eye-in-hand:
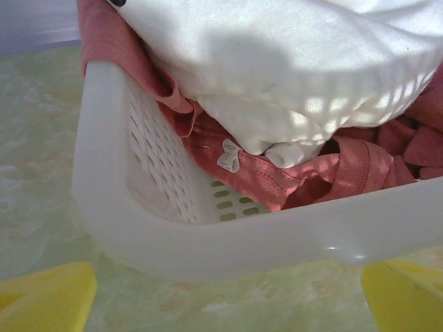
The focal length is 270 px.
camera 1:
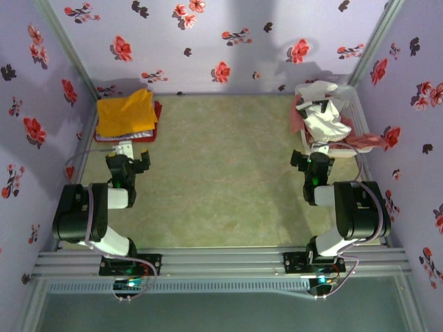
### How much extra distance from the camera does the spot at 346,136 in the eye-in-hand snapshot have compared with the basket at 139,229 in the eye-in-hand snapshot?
0.122m

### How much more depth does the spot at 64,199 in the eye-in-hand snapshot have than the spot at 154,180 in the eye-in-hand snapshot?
0.091m

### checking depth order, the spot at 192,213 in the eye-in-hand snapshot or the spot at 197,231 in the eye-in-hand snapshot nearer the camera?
the spot at 197,231 in the eye-in-hand snapshot

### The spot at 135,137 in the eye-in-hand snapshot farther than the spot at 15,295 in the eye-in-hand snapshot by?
0.029m

